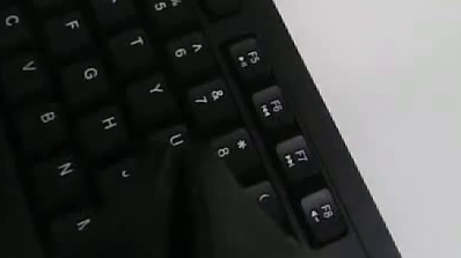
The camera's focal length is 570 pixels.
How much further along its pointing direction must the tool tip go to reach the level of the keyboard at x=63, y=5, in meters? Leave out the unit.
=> 0.101
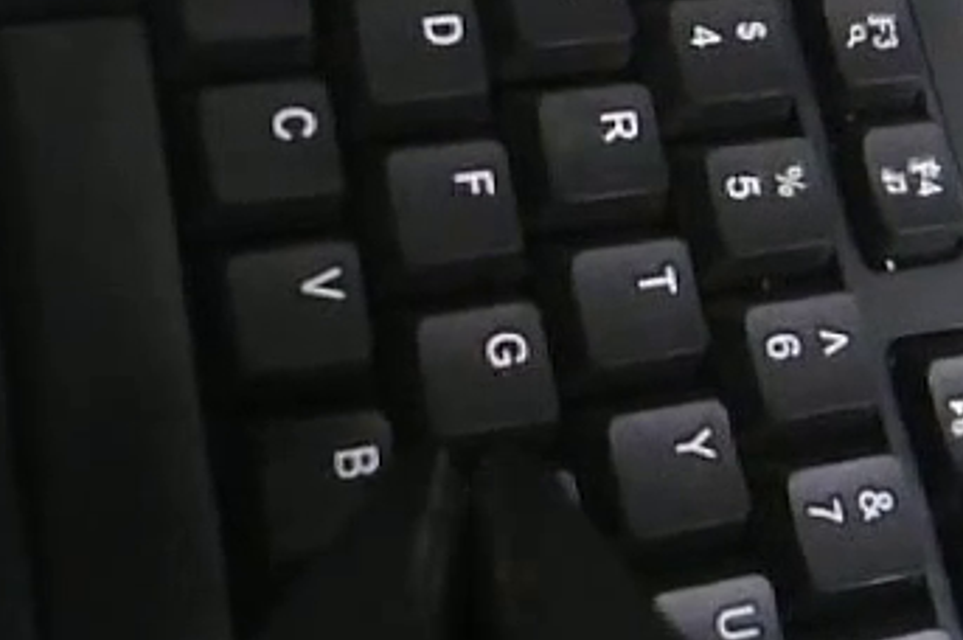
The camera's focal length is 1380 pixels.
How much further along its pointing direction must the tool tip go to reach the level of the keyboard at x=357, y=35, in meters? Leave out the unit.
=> 0.056
